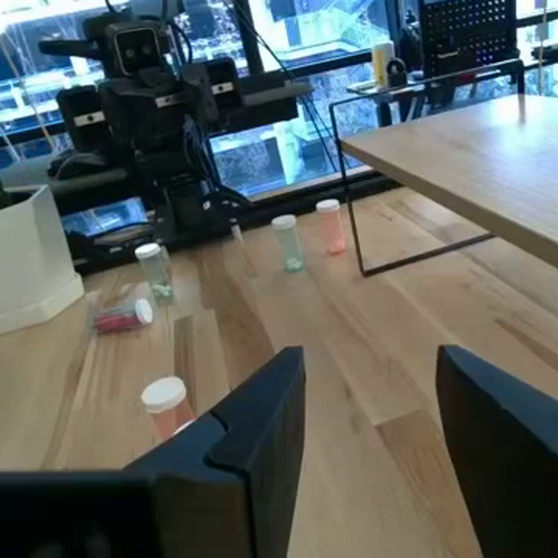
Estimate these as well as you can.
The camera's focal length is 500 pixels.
- Does the white cap located at 163,394 appear on the right-hand side relative to the gripper?
- no
- Tell me how much farther the gripper must advance to line up with the white cap located at 163,394. Give it in millimeters.
- 165 millimeters
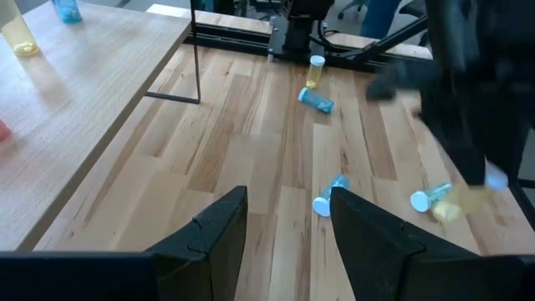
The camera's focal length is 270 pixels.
- Does the blue bottle located at 322,201 appear on the right-hand side relative to the gripper?
- yes
- Tell me how much farther the gripper must advance to line up with the yellow bottle located at 17,34. Give it in millimeters.
- 196 millimeters
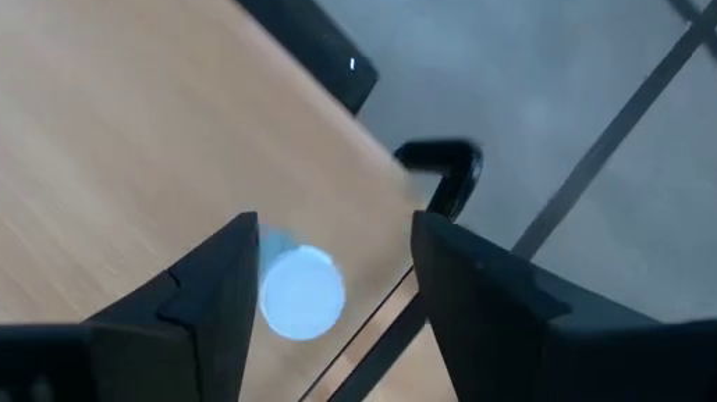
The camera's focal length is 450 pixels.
- Does the white cap appear on the right-hand side relative to the gripper?
- no
- Tell me how much farther the gripper must advance to line up with the white cap. Give it in millimeters.
- 18 millimeters
